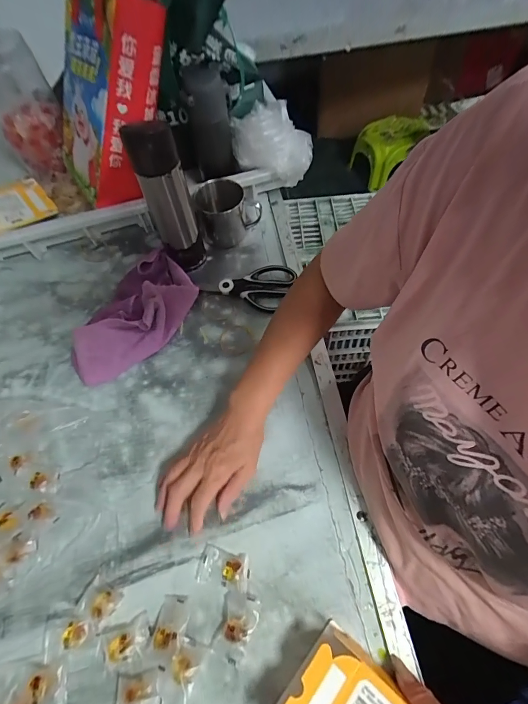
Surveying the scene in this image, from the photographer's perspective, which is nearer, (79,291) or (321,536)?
(321,536)

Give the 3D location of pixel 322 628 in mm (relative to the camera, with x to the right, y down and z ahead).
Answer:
(59, 281, 356)

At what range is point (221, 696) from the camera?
33.3cm

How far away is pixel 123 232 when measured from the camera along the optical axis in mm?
683

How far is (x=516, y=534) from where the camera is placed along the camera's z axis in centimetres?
23.6

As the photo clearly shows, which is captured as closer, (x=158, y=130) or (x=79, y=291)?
(x=158, y=130)

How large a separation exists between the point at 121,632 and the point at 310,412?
31.3 cm

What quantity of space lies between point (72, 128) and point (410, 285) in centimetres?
68.7

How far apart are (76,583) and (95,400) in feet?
0.718

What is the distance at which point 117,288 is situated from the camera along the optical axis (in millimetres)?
605

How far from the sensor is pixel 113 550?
1.317 ft

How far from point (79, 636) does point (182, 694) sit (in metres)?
0.119

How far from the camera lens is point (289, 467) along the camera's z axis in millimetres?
437

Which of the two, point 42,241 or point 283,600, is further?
point 42,241

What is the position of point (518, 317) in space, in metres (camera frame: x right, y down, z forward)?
(0.160, -0.022, 0.220)

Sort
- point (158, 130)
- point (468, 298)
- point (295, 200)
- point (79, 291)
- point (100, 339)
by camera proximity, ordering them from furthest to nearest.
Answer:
1. point (295, 200)
2. point (79, 291)
3. point (100, 339)
4. point (158, 130)
5. point (468, 298)

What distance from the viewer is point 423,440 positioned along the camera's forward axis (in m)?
0.280

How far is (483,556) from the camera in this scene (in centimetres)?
26.1

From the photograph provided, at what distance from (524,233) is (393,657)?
38.9 cm

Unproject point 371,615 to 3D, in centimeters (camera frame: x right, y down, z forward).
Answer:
(11.0, 26.9, 35.7)

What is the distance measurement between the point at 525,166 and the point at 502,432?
0.170 meters

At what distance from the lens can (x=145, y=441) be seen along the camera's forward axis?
462mm

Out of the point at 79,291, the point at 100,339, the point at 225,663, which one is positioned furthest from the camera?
the point at 79,291
